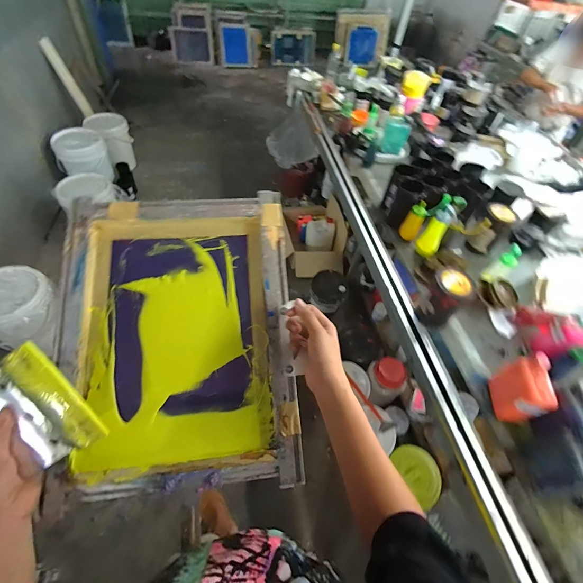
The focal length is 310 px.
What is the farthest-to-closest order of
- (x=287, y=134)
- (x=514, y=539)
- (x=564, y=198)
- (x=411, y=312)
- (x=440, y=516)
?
(x=287, y=134), (x=564, y=198), (x=440, y=516), (x=411, y=312), (x=514, y=539)

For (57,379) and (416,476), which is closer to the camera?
(57,379)

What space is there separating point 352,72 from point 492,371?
2.173 meters

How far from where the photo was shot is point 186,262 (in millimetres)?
571

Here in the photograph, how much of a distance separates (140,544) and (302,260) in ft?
5.387

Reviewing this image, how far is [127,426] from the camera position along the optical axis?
1.595 ft

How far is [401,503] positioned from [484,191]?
123.1 centimetres

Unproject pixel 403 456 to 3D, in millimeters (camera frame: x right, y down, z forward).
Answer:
(471, 691, 1289)

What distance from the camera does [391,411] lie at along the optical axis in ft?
5.053

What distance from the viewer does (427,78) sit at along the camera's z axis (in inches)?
64.97

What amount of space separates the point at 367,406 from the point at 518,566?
0.782m

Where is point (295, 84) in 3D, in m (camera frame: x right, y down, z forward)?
(0.026, -1.333, 1.983)

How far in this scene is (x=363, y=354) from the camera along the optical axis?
1701mm

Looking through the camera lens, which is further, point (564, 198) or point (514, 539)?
point (564, 198)

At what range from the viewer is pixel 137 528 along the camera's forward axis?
1247 mm

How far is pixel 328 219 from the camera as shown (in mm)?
2224

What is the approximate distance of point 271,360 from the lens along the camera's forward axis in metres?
0.527

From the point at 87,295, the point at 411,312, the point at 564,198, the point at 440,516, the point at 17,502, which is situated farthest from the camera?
the point at 564,198

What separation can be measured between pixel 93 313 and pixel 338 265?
167.0 centimetres

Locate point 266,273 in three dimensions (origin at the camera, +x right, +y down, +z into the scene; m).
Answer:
(-0.044, -0.033, 0.552)

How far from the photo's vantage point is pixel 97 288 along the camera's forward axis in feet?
1.809

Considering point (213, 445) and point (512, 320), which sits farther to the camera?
point (512, 320)

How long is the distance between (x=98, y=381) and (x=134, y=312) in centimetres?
12.4
